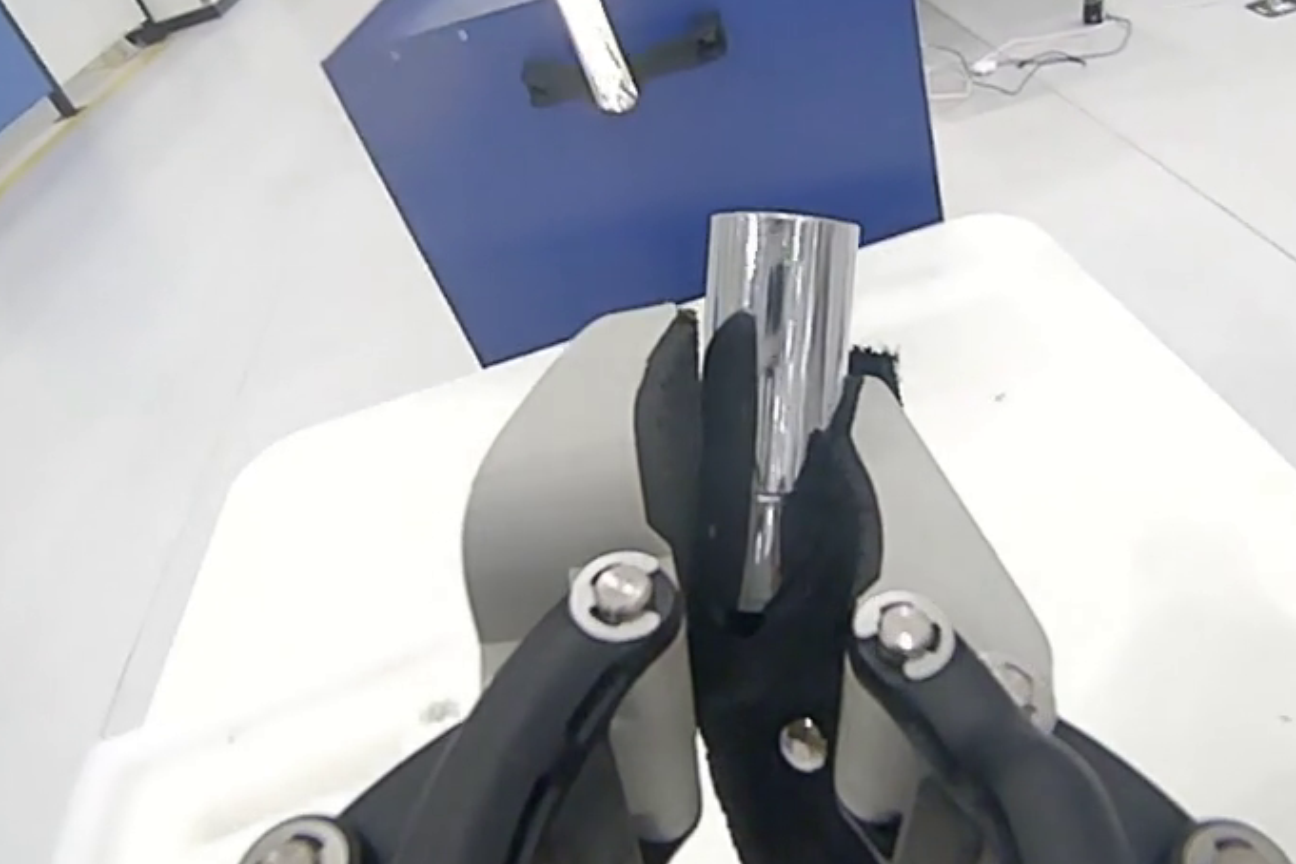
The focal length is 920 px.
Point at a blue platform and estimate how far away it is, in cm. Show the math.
Position in the image: (562, 217)
Edges: (379, 171), (912, 1)
Size in the image = sqrt((912 - 379)^2 + (171 - 1)^2) = 559 px
True size ≈ 40.4 cm
Distance = focal length * true size / size in the image = 920 * 40.4 / 559 = 66.5 cm
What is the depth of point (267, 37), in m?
4.59
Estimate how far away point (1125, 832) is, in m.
0.08
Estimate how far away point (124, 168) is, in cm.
345.1
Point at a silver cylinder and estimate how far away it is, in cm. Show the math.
Position in the image: (773, 265)
Edges: (751, 610), (786, 214)
Size in the image = sqrt((786 - 751)^2 + (610 - 214)^2) = 398 px
True size ≈ 5.1 cm
Distance = focal length * true size / size in the image = 920 * 5.1 / 398 = 11.8 cm
